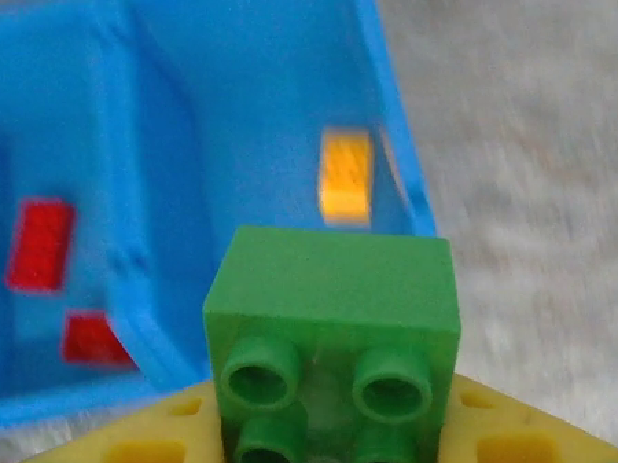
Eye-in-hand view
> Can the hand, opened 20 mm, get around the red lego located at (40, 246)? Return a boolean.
false
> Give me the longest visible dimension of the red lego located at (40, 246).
approximately 67 mm
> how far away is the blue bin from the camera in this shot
approximately 349 mm
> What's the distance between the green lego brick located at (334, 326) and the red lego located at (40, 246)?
approximately 364 mm
